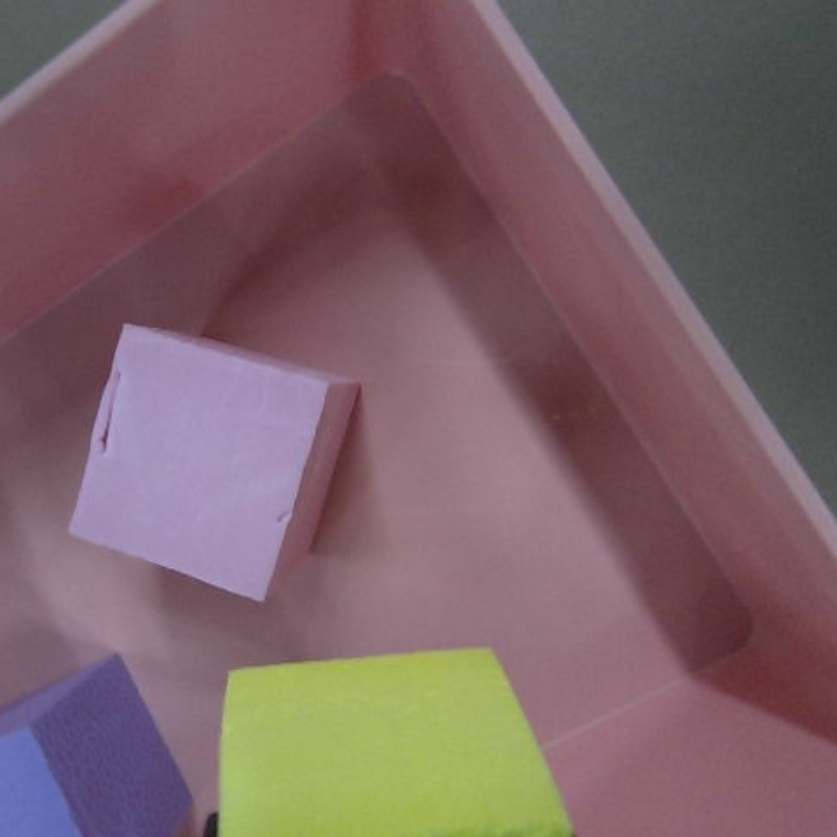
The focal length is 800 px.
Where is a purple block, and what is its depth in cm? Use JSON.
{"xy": [70, 762], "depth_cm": 24.5}
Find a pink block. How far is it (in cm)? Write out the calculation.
Location: (218, 436)
Edges: (176, 569), (242, 351)
Apparent size = √((242 - 176)² + (569 - 351)²) = 228 px
True size ≈ 6.4 cm
Depth = focal length × true size / apparent size = 800 × 6.4 / 228 = 22.5 cm
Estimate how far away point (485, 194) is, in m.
0.262
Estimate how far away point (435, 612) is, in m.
0.274
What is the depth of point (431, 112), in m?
0.264
